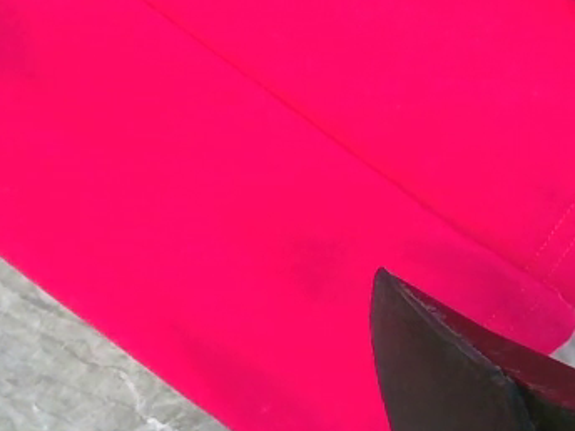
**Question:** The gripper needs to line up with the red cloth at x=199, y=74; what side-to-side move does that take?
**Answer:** Right by 0.4 centimeters

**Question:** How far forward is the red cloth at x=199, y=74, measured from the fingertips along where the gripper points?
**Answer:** About 10.3 centimeters

